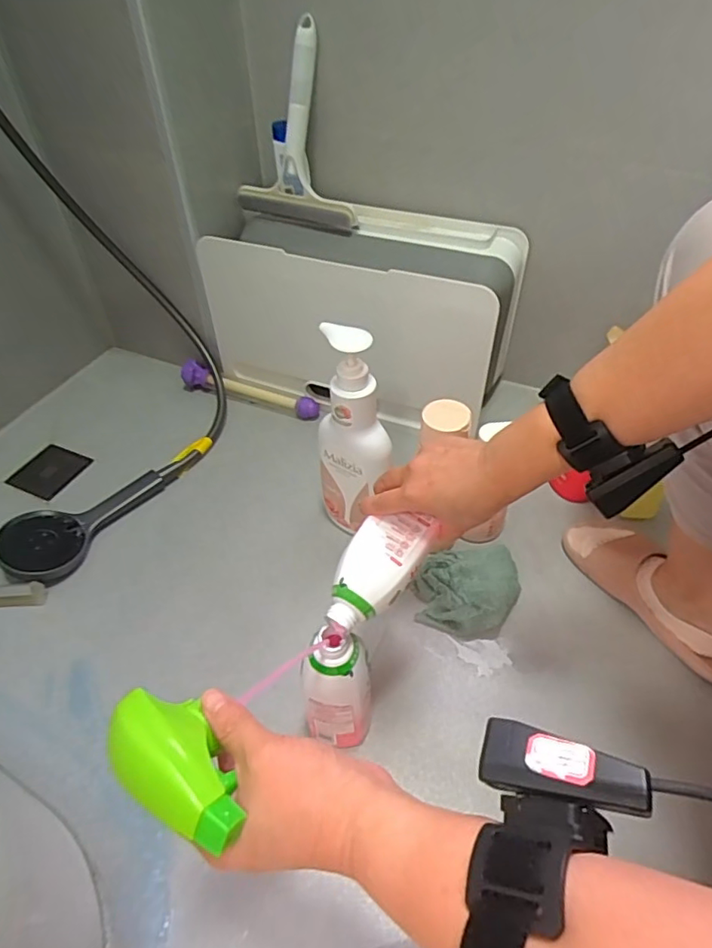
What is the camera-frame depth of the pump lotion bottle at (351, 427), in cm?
68.8
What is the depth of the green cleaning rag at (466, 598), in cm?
69.7
